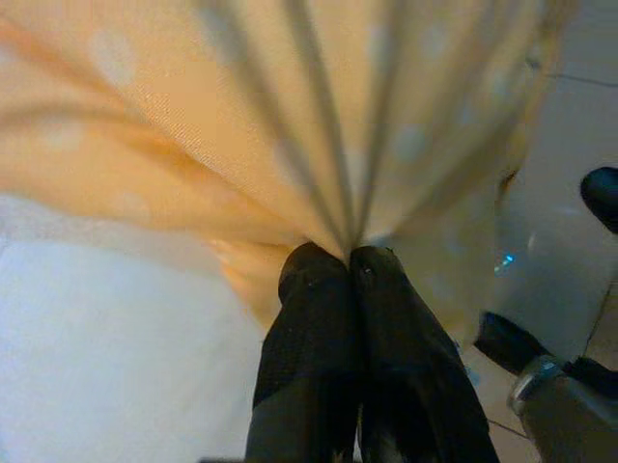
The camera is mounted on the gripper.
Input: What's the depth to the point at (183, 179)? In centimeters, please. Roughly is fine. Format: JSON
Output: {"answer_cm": 8}
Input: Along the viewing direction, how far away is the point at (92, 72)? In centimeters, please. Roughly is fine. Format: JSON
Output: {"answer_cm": 7}
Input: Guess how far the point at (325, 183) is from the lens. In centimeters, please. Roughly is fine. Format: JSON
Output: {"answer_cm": 8}
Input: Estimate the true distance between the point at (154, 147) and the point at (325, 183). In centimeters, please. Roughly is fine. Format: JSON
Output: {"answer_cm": 4}
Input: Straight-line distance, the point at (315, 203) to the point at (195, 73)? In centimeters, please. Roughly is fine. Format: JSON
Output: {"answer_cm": 3}
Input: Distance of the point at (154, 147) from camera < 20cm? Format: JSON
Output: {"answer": true}
